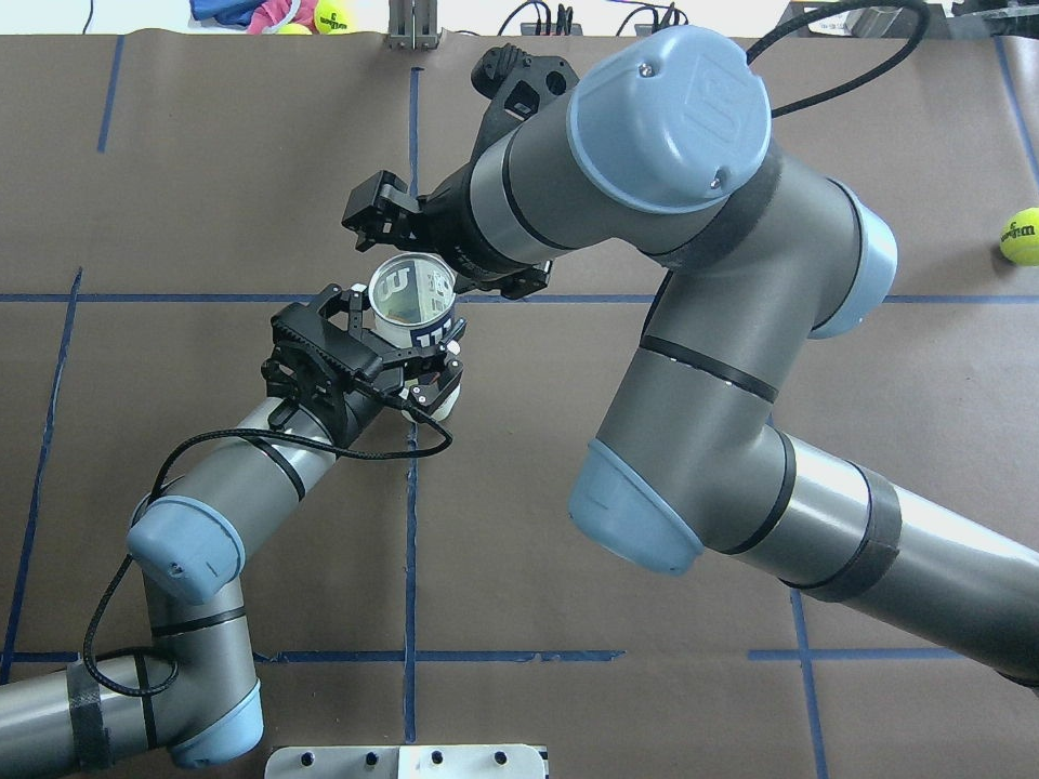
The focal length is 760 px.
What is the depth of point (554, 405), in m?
0.85
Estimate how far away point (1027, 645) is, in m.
0.42
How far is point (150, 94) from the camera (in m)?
0.99
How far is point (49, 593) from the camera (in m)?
0.77
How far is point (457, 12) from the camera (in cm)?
119.5
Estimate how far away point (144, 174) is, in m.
0.95
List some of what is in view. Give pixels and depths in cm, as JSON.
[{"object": "blue cloth", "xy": [234, 14], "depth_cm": 117.1}, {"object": "pink cloth", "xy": [271, 13], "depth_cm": 116.3}, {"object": "spare tennis ball on desk", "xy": [329, 16], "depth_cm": 112.6}, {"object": "aluminium frame post", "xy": [412, 24], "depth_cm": 99.2}]
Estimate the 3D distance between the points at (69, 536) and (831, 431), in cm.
83.4
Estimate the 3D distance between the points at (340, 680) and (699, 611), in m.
0.37
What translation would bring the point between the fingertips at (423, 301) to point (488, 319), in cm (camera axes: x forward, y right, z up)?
19.3, 7.4, 0.1
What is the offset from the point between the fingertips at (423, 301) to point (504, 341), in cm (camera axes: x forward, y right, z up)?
18.4, 9.3, -2.5
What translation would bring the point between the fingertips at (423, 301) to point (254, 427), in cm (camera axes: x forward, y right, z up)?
-13.7, -12.3, -10.9
